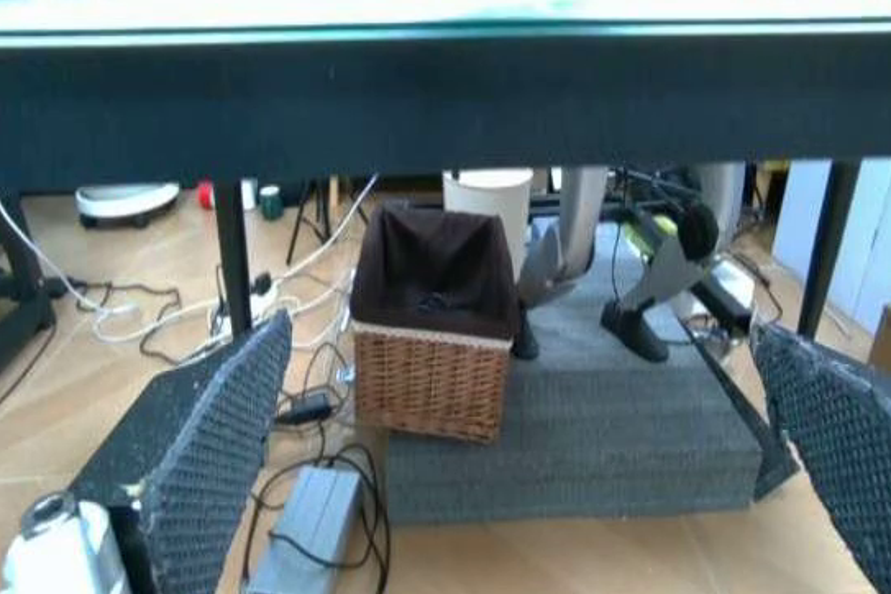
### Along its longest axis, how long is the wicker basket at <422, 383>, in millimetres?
287mm

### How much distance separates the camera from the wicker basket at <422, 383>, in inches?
41.3in

